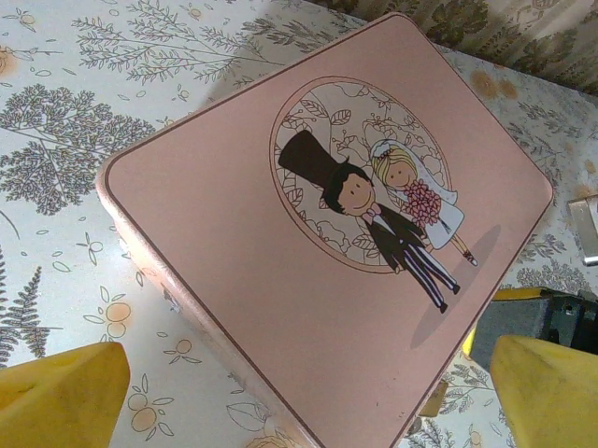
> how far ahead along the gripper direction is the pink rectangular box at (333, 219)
Still 3.9 in.
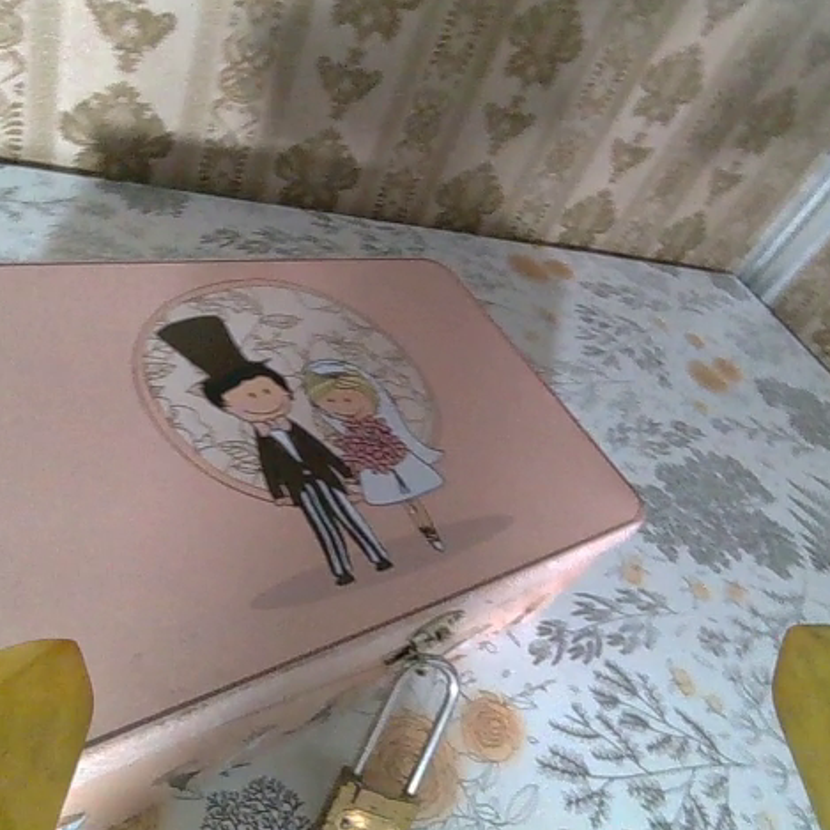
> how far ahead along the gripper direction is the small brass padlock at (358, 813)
Still 3.1 in.
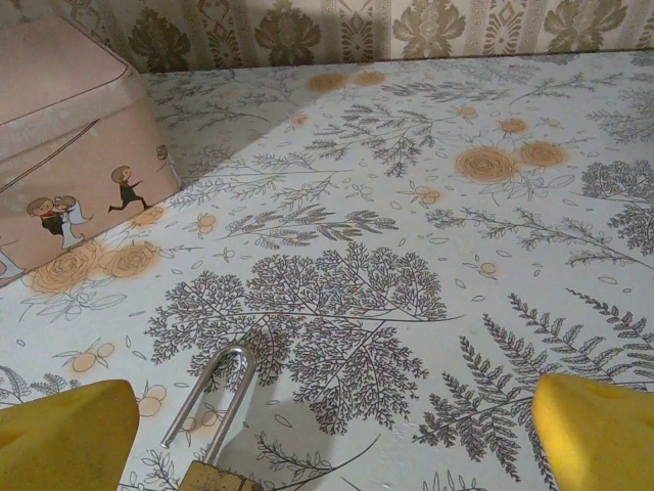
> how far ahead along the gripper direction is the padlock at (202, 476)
Still 1.1 in.
